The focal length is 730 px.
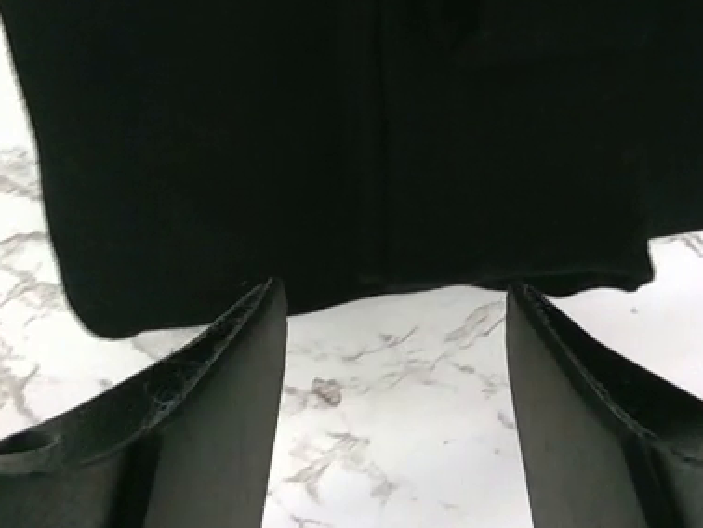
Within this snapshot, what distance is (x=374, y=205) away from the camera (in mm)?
181

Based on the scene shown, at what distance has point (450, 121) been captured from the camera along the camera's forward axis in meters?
0.171

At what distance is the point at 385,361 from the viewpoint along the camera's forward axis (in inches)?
8.94

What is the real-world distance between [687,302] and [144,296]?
0.566 feet

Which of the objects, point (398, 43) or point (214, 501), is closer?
point (214, 501)

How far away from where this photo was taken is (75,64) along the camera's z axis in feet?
0.521

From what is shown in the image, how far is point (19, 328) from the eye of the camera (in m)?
0.199

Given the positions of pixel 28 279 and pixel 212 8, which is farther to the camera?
pixel 28 279

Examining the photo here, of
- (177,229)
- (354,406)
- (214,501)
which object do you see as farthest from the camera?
(354,406)

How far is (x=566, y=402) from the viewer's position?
9.1cm

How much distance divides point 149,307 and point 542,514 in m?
0.114

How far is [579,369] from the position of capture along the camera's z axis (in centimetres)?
9.7

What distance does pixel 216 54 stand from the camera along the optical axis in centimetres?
16.2

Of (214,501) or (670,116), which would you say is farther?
(670,116)

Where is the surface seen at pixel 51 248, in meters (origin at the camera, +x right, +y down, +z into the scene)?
(-0.075, -0.004, 0.188)

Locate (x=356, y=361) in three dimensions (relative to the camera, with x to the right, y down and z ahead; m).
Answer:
(0.002, 0.029, 0.225)

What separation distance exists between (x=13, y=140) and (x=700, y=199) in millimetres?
184

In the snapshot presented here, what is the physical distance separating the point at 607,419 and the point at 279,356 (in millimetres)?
71

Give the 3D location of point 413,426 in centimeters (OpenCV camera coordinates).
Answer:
(2.1, 5.3, 24.4)

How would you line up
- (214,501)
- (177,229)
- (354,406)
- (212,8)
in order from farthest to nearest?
(354,406), (177,229), (212,8), (214,501)

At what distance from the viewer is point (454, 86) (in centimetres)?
16.8

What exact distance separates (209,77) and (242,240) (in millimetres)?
42
